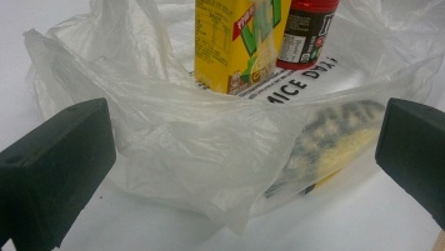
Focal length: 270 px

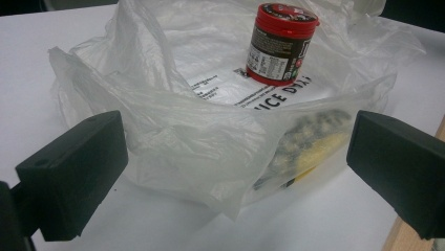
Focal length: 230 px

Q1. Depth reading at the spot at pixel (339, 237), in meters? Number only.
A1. 0.145

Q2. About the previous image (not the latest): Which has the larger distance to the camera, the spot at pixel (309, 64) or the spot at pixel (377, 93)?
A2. spot at pixel (309, 64)

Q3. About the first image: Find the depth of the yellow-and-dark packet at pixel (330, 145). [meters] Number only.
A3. 0.176

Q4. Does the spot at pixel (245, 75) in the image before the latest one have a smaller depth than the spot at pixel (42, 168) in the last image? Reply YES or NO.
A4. NO

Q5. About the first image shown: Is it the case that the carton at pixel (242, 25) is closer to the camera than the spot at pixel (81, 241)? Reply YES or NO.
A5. NO

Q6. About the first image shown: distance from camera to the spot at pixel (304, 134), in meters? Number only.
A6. 0.177

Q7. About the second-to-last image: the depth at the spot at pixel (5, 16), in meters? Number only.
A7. 0.293

